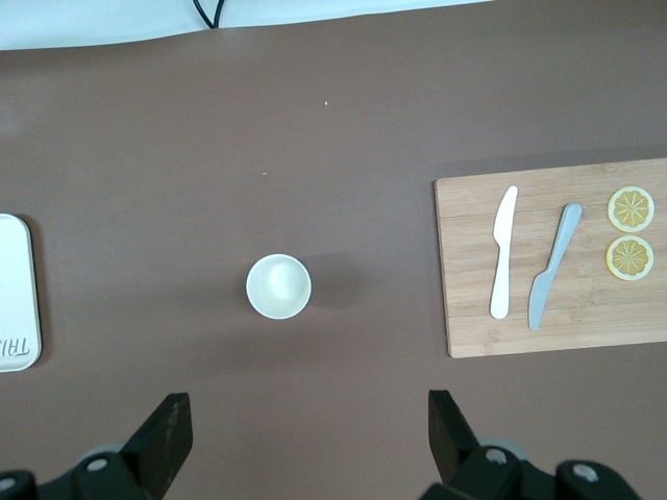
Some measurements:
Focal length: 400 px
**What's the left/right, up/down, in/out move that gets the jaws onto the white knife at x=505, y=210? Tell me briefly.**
Move 23.4 centimetres right, 7.1 centimetres up and 36.5 centimetres forward.

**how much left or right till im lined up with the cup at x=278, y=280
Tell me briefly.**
Estimate: 6.4 centimetres left.

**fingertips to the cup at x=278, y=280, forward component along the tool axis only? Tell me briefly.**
38.8 centimetres in the pointing direction.

